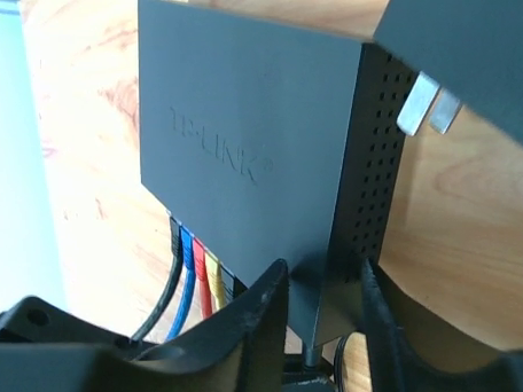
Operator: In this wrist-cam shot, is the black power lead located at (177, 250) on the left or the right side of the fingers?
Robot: Easy: left.
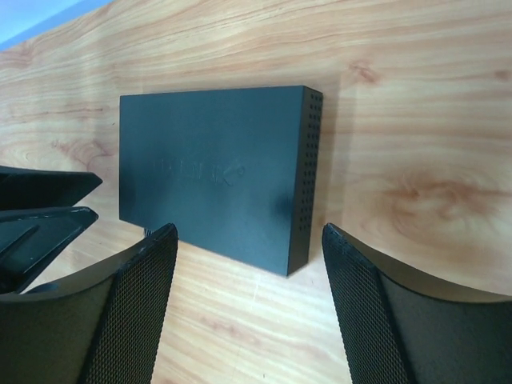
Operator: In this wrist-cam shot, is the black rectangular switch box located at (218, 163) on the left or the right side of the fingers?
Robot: Easy: left.
